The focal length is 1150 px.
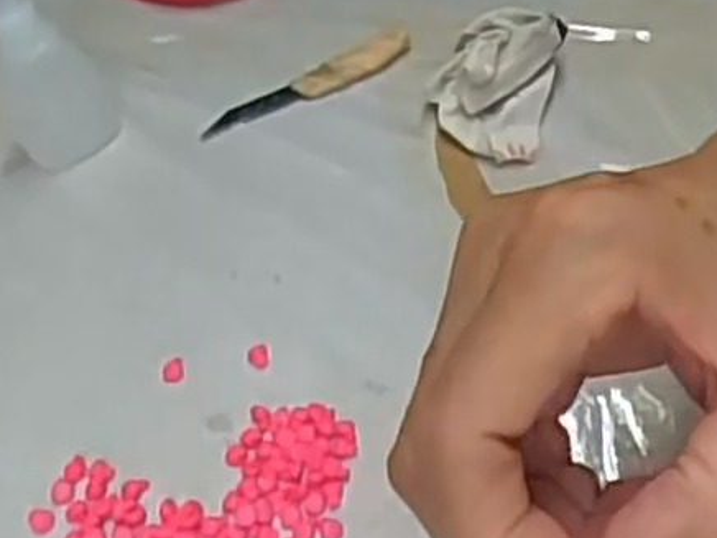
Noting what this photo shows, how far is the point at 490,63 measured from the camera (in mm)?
405

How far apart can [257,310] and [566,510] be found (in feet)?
0.54

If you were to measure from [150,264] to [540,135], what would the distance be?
0.14 m

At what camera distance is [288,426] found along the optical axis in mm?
348

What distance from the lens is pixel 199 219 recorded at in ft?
1.34

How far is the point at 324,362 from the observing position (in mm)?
362

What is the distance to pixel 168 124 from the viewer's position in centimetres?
44.5

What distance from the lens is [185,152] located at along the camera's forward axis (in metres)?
0.43

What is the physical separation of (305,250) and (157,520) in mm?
100

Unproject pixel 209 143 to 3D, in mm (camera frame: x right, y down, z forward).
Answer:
(-52, -46, 432)

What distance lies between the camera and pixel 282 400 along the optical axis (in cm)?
35.7

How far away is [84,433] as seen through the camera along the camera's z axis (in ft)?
1.19

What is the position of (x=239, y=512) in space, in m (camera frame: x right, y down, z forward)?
(-0.031, 0.067, 0.333)

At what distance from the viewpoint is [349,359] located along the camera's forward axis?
0.36 meters

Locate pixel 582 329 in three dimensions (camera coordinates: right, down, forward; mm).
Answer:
(39, 11, 199)
